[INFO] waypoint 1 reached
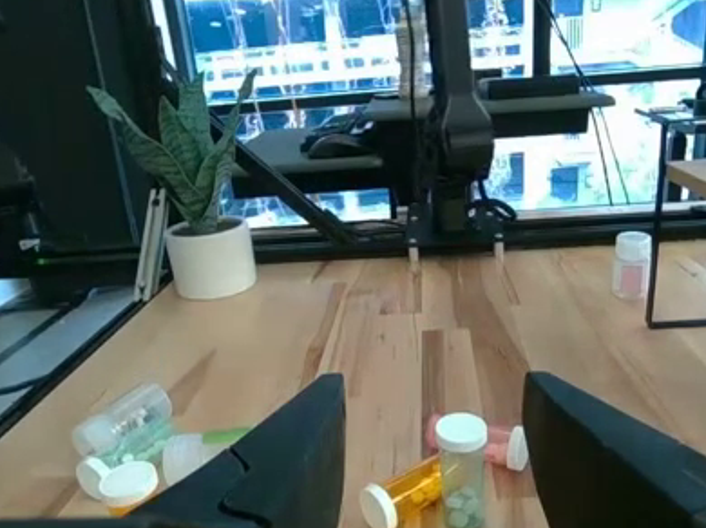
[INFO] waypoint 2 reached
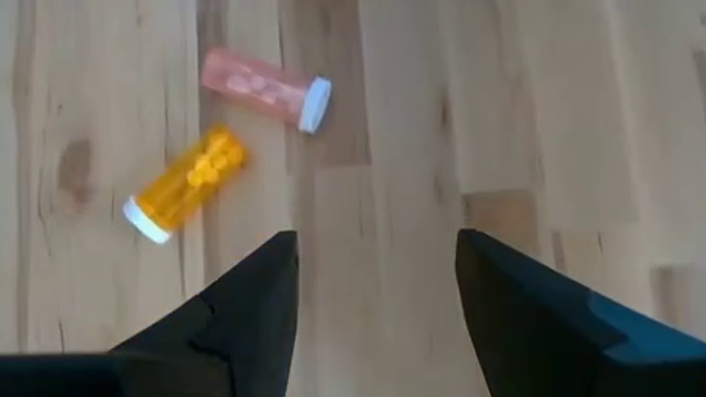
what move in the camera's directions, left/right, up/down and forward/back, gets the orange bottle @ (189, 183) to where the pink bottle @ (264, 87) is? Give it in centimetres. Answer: 3.4 cm to the right, then 4.9 cm up, then 1.4 cm forward
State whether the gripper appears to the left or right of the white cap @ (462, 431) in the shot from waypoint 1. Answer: left
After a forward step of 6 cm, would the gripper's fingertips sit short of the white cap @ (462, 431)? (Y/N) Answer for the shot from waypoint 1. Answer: Y
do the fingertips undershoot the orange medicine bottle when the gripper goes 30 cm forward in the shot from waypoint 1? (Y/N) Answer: N
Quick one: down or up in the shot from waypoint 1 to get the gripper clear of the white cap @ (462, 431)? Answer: up
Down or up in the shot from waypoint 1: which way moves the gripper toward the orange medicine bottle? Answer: down
